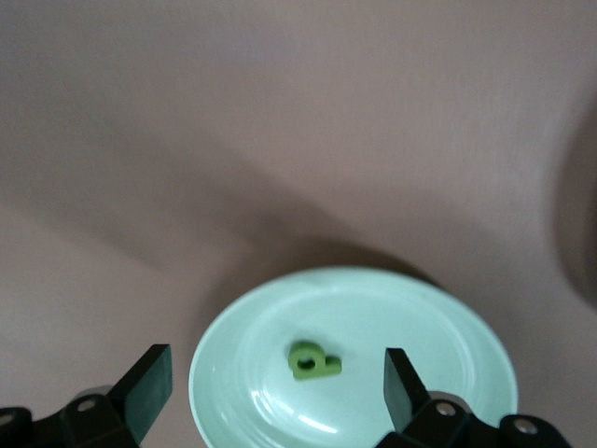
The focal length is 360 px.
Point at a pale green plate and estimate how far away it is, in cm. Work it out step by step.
Location: (357, 312)
Edges: (193, 357), (507, 357)
Apparent span = 507 - 193 = 314 px
Actual span ≈ 18.1 cm
Distance from the camera = focal length * actual span / apparent span = 360 * 18.1 / 314 = 20.8 cm
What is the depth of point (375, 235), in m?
0.21
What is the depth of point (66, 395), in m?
0.28
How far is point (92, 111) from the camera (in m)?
0.20
